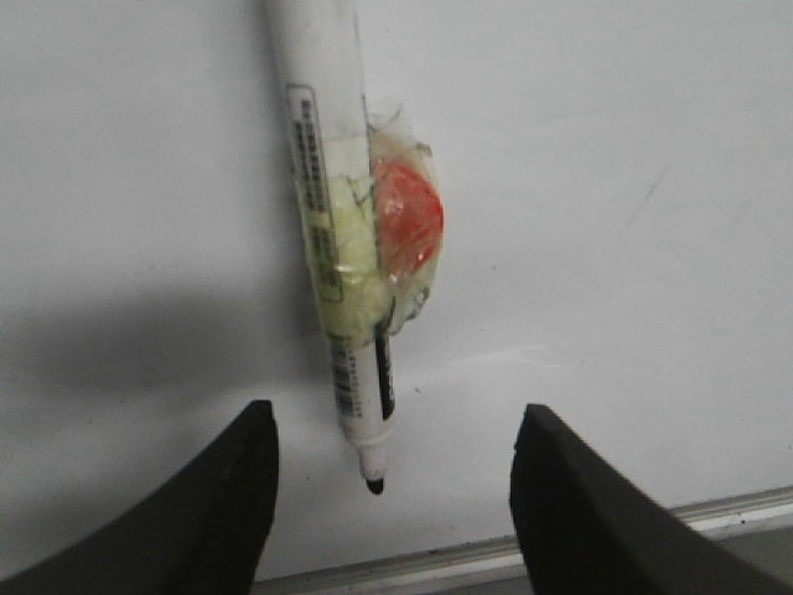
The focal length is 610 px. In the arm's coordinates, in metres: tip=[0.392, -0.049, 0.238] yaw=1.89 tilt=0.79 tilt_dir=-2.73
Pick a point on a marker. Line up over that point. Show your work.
Marker: pixel (315, 34)
Spot straight below the gripper: (408, 490)
Offset right in the image ≈ -0.013 m
Offset up in the image ≈ 0.064 m
Image right, in the arm's axes = (cos(yaw), sin(yaw)) = (cos(1.89), sin(1.89)) = (-0.314, 0.949)
Image up, in the arm's axes = (-sin(yaw), cos(yaw)) = (-0.949, -0.314)
Move = offset right · image right + offset up · image up = -0.013 · (-0.314, 0.949) + 0.064 · (-0.949, -0.314) = (-0.057, -0.032) m
Goal = tip + move = (0.392, -0.049) + (-0.057, -0.032) = (0.335, -0.081) m
Length of the move = √((-0.057)² + (-0.032)²) = 0.065 m
Already lined up (within 0.02 m)? 0.065 ≥ 0.02, so no
